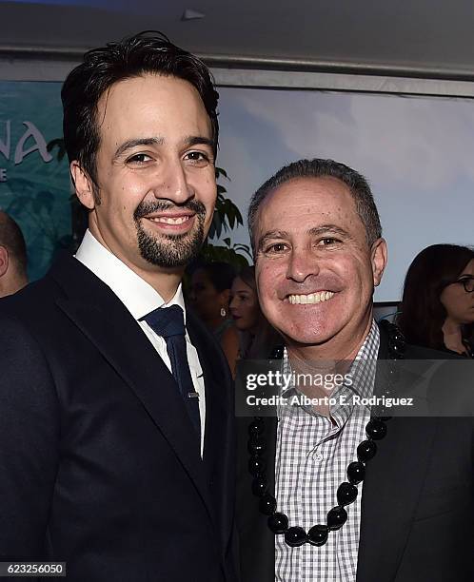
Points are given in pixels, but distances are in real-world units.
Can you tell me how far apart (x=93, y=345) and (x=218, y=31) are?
4.36m

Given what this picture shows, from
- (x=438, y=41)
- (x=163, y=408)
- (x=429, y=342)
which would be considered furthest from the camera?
(x=438, y=41)

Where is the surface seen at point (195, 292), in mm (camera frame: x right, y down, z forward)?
(-262, 9, 5051)

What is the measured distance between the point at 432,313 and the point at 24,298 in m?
2.63

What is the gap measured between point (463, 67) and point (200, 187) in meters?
5.10

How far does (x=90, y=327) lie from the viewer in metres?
1.62

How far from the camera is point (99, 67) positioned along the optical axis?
1824 mm

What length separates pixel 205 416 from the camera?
1.83m

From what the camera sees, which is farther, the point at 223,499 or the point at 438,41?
the point at 438,41

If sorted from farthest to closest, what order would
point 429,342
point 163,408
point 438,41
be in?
1. point 438,41
2. point 429,342
3. point 163,408

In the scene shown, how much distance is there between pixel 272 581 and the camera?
1.84 meters

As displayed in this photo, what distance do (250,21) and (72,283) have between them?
4.11 meters

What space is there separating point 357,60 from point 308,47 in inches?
19.3

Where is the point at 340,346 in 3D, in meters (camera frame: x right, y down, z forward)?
(0.26, 0.14, 2.00)

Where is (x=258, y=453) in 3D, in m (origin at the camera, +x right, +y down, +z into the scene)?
(0.05, 0.40, 1.96)

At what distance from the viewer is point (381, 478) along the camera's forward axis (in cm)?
181

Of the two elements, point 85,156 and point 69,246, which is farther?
point 69,246

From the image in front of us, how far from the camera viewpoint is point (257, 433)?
2.00m

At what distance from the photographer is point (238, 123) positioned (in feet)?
21.2

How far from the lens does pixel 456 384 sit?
1920 mm

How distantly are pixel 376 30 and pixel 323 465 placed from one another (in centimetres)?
436

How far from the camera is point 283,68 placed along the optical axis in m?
6.14

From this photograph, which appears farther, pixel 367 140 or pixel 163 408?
pixel 367 140
